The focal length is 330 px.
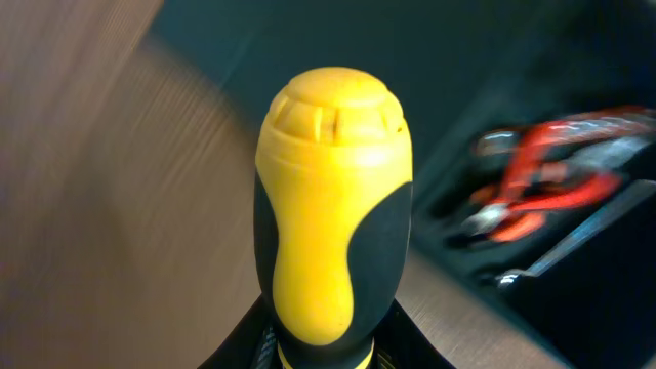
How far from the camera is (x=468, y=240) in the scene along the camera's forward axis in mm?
279

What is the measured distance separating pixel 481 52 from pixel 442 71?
1.26 inches

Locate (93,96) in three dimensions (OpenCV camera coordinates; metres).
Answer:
(-0.205, -0.077, 0.287)

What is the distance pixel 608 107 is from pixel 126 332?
46.6cm

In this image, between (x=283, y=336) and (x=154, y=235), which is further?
(x=154, y=235)

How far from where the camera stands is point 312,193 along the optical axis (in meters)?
0.061

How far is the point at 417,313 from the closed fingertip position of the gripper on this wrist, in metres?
0.230

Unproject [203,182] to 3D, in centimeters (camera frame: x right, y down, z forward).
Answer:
(-11.0, -0.2, 29.2)

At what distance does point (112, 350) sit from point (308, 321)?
0.363 m

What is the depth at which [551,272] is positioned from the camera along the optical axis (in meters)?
0.278

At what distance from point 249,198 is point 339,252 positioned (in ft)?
0.783

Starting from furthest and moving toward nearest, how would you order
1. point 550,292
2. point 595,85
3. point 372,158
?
point 550,292 → point 595,85 → point 372,158

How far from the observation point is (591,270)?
0.275 m

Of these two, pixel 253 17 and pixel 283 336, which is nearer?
pixel 283 336

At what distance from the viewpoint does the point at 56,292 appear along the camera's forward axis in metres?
0.322

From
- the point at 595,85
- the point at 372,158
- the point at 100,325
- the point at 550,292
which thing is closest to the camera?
the point at 372,158

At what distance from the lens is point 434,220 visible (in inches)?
11.01

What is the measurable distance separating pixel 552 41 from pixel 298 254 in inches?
11.15

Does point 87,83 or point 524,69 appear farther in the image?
point 87,83

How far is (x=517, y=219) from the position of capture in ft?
0.857

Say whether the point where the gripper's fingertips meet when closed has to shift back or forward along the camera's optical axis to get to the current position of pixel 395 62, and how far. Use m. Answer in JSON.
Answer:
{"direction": "forward", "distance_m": 0.166}

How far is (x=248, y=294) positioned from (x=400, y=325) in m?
0.264

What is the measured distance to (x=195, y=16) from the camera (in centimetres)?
26.9

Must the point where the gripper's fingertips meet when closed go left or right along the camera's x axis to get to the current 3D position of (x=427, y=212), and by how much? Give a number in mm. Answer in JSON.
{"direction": "right", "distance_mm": 84}

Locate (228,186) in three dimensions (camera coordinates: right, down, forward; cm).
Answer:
(-8.8, 0.1, 29.0)

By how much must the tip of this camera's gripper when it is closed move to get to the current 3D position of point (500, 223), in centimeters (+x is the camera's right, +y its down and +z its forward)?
(13.8, -0.3, 16.9)

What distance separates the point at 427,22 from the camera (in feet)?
0.836
